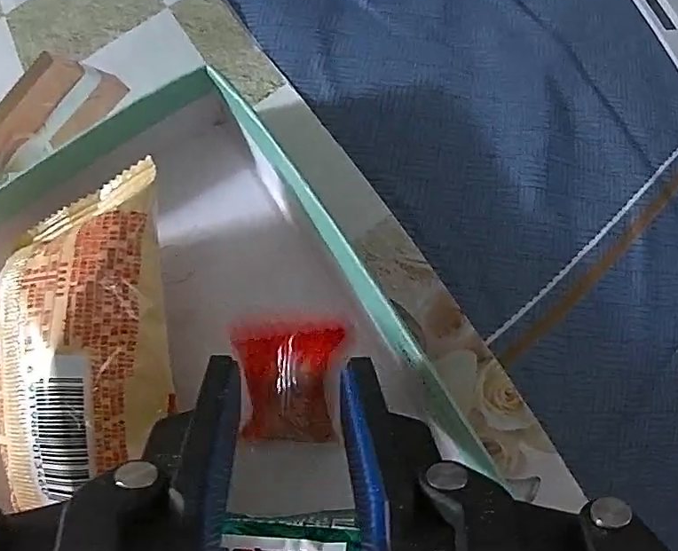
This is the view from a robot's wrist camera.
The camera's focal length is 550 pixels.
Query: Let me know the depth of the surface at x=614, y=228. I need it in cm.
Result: 16.7 centimeters.
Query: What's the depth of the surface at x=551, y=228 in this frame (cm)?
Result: 16.8 centimeters.
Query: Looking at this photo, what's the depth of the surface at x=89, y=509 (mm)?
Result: 67 millimeters.
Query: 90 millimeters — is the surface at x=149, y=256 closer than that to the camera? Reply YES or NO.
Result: NO.
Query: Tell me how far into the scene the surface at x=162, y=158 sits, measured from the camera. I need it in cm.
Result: 17.2 centimeters.
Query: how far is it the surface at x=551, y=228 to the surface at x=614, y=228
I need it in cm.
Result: 2.4 centimeters.
